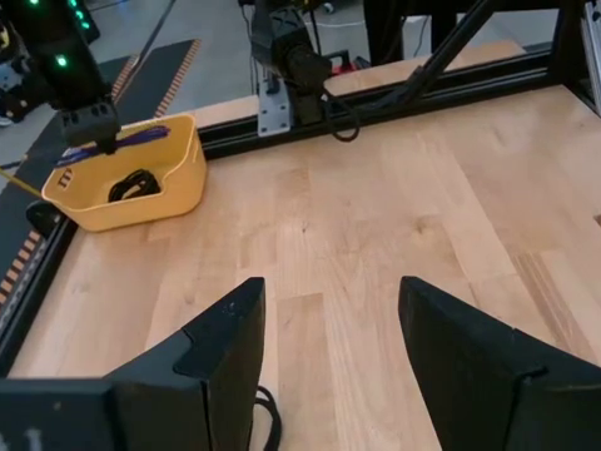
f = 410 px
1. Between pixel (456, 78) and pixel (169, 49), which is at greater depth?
pixel (169, 49)
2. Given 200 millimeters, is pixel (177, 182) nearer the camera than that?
no
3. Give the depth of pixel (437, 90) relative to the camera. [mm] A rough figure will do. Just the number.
598
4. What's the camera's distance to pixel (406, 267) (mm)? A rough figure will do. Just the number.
414
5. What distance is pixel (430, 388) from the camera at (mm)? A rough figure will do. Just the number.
87
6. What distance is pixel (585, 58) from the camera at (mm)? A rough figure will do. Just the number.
543
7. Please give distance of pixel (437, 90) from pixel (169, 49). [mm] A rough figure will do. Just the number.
3491
